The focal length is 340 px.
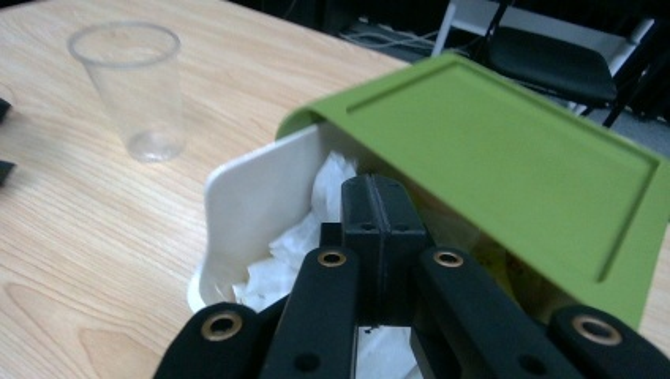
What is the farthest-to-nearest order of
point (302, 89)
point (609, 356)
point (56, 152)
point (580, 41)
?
1. point (580, 41)
2. point (302, 89)
3. point (56, 152)
4. point (609, 356)

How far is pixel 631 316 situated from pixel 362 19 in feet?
7.95

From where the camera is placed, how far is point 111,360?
0.611 ft

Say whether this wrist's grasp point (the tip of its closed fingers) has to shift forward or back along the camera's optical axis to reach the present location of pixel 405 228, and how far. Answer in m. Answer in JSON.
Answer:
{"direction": "back", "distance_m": 0.029}

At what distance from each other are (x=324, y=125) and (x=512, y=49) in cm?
112.6

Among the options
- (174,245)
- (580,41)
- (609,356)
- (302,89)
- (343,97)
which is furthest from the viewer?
(580,41)

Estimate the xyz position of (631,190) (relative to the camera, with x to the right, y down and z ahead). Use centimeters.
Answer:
(13.3, 0.1, 15.3)

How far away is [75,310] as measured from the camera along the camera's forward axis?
0.20m

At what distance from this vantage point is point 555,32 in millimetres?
1507

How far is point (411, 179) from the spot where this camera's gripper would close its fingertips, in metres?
0.04

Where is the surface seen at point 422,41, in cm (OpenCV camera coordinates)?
(53.5, -89.4, 207.7)

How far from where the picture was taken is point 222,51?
45.1cm

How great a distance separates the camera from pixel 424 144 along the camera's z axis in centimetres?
15.6

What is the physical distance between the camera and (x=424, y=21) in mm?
2085

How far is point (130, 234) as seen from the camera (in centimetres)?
24.2

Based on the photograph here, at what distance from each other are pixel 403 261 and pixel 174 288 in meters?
0.19

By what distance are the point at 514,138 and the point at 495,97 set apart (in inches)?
1.55

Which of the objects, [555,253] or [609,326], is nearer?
[609,326]

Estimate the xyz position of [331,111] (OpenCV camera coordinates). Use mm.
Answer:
(-2, -35, 157)

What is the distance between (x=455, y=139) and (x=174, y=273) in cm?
19.3

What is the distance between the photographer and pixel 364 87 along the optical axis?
17.4cm

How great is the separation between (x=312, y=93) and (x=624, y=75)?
1525 mm

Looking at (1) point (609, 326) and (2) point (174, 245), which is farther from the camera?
(2) point (174, 245)

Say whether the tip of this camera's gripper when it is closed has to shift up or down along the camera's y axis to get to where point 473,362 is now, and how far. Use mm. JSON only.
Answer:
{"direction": "down", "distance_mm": 19}

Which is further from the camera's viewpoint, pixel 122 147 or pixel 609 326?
pixel 122 147

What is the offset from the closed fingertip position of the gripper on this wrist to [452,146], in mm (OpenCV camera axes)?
(46, -26, 46)

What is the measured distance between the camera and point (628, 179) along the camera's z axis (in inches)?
6.27
